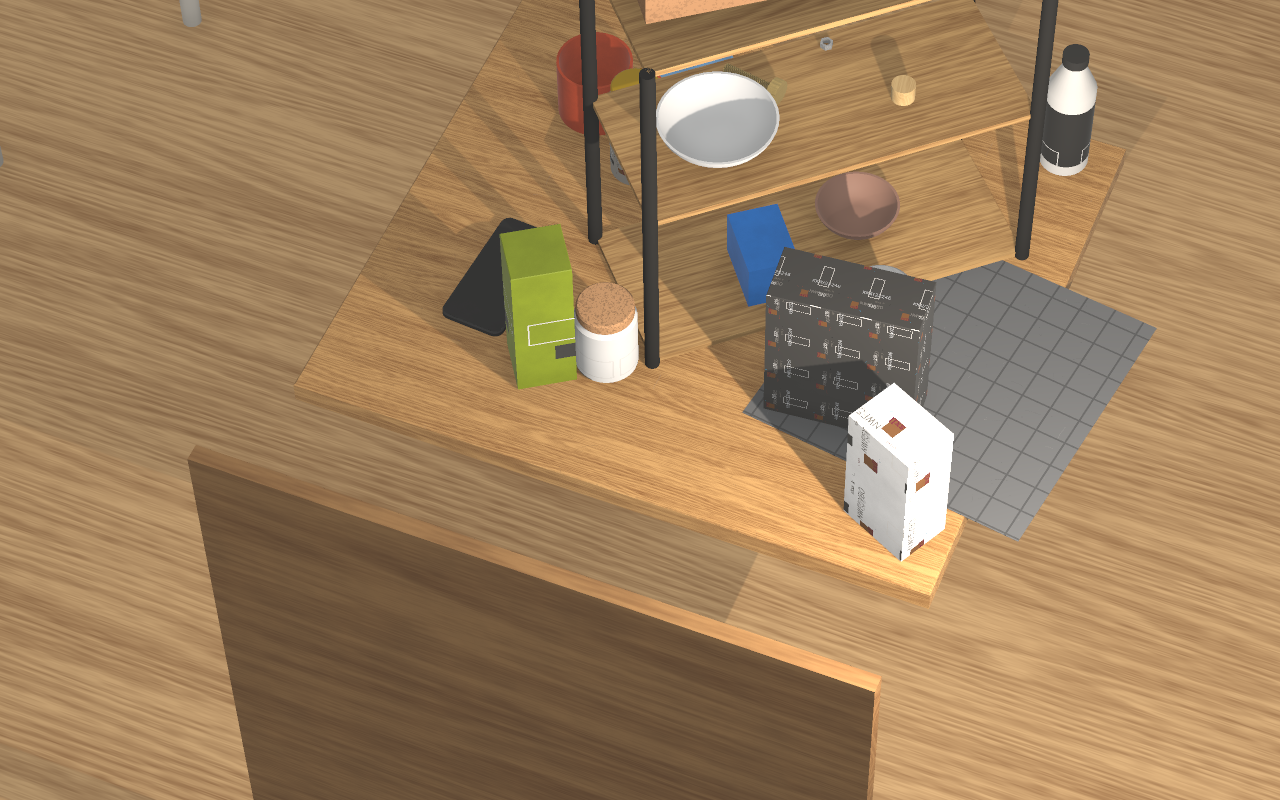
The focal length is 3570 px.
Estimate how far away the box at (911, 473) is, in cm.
384.7
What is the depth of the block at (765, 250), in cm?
402.3
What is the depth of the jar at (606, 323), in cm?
403.4
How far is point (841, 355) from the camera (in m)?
3.793
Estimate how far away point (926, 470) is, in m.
3.685
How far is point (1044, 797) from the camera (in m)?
4.461
